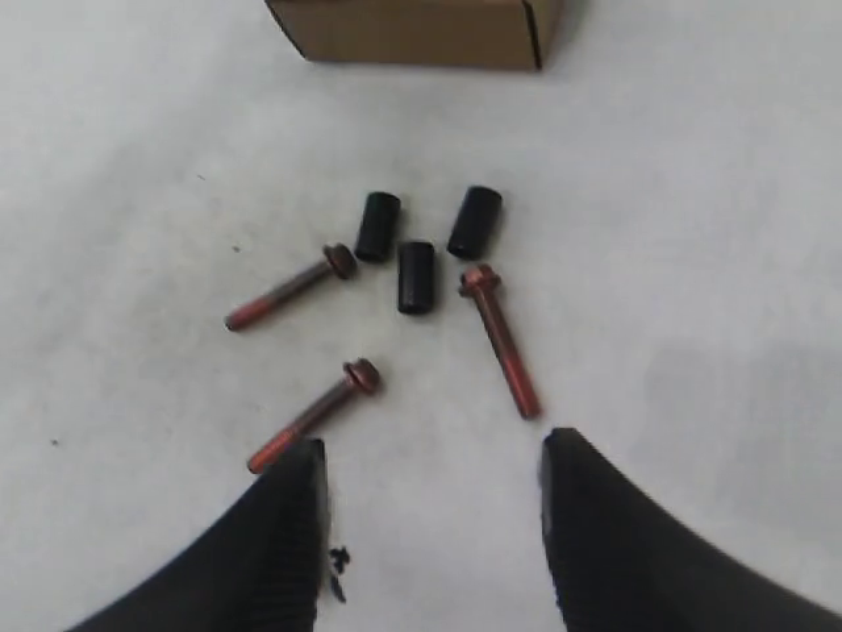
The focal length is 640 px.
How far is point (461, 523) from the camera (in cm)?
27.1
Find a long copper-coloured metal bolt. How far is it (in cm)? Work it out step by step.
Pixel: (480, 279)
Edges: (471, 268), (540, 406)
Size in the image = √((540 - 471)² + (406 - 268)²) = 154 px
Physical size ≈ 6.8 cm
Distance from the camera = focal length · physical size / size in the image = 640 · 6.8 / 154 = 28.3 cm
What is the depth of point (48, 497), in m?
0.330
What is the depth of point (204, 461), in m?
0.313
